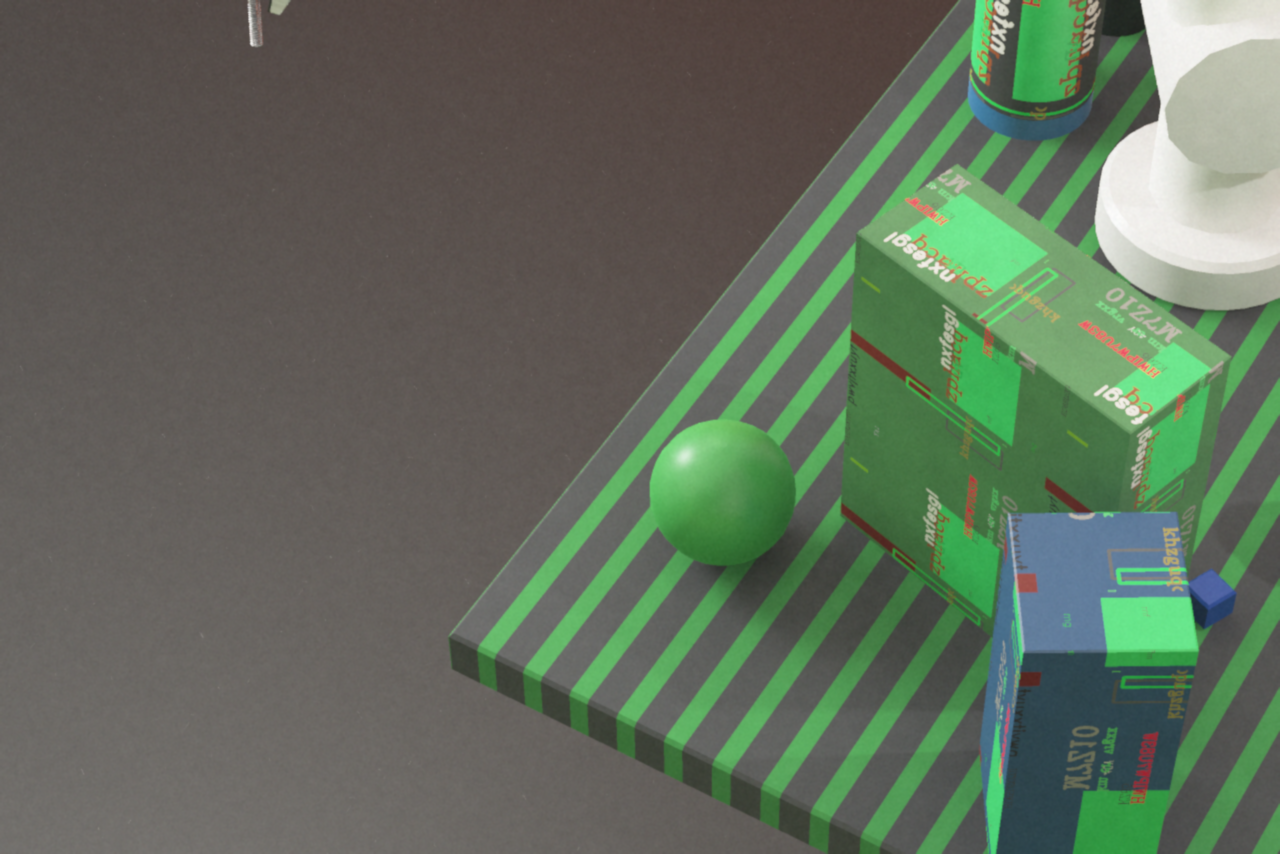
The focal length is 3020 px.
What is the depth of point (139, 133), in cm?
300.7
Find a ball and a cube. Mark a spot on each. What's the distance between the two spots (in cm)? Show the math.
Ball: pixel (722, 492), depth ≈ 141.5 cm
Cube: pixel (1210, 598), depth ≈ 142.6 cm
Gap in the image plane ≈ 23.6 cm
Depth gap = 142.6 − 141.5 = 1.1 cm
Distance = √(gap in the image plane² + depth gap²) = √(23.6² + 1.1²) = 23.6 cm
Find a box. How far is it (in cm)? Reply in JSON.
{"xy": [1086, 683], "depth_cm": 123.1}
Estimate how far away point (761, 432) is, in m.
1.442
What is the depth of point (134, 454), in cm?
272.9
